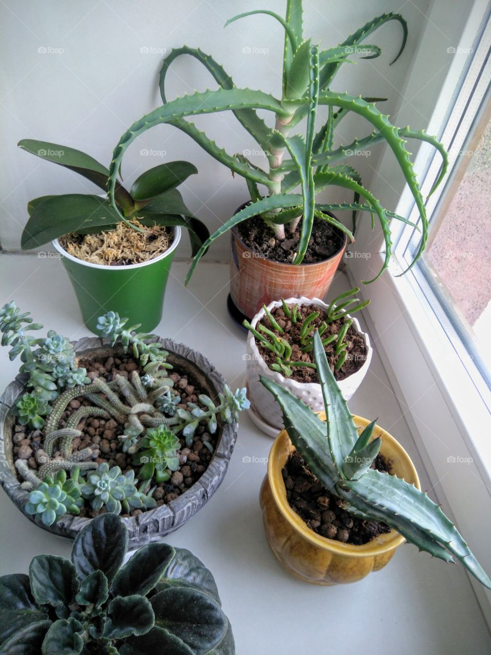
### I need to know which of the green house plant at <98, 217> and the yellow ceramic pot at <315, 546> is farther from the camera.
The green house plant.

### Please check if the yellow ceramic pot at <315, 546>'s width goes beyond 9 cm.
Yes.

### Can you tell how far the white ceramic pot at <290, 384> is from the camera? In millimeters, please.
649 mm.

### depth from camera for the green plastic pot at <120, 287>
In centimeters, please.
72.2 cm.

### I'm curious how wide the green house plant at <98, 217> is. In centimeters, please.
20.1 cm.

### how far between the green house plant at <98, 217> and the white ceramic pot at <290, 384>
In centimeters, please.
24.2 cm.

